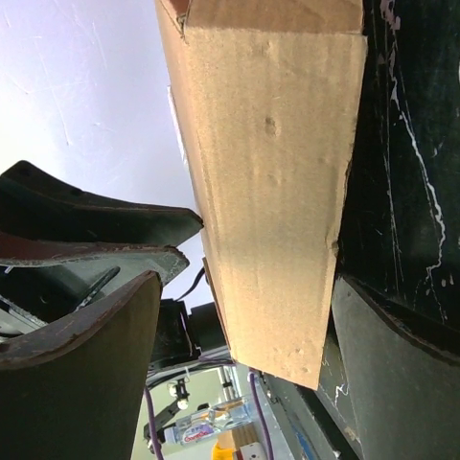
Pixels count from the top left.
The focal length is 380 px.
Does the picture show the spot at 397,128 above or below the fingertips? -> Above.
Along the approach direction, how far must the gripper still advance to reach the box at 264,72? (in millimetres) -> Approximately 12 mm.
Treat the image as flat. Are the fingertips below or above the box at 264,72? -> Below.
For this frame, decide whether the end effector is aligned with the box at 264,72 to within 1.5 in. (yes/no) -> No.
